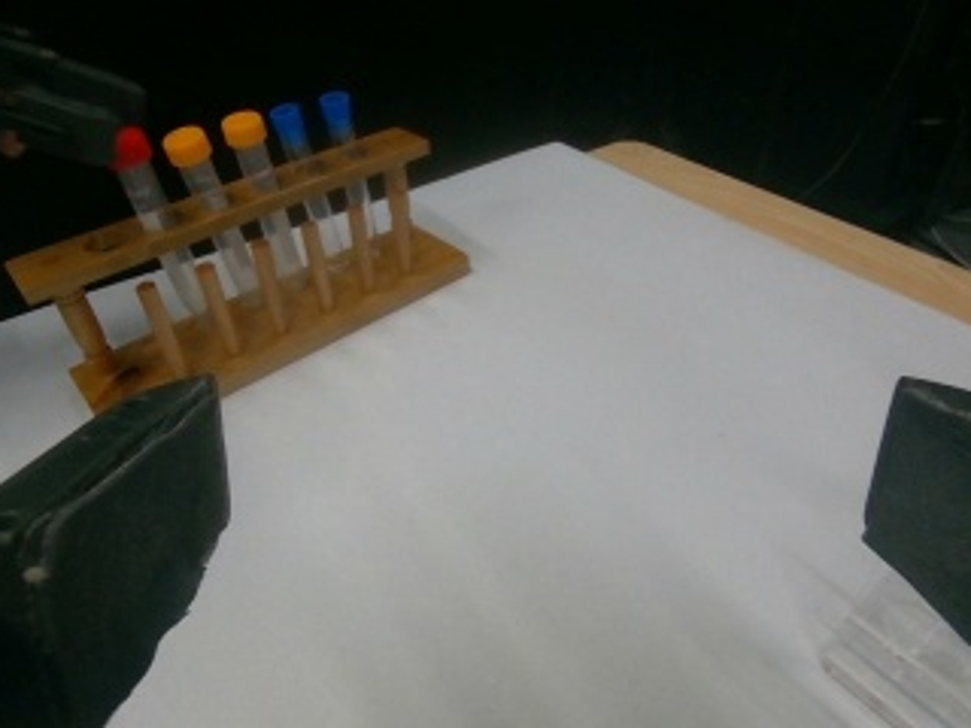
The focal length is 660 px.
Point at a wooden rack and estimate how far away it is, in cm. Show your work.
Position in the image: (235, 341)
Edges: (78, 340), (410, 224)
Span in the image = sqrt((410 - 78)**2 + (340 - 224)**2) = 352 px
Actual span ~ 20.0 cm
Distance = focal length * actual span / span in the image = 660 * 20.0 / 352 = 37.5 cm
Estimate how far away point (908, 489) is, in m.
0.080
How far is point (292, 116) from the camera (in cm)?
36.6
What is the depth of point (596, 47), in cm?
142.9
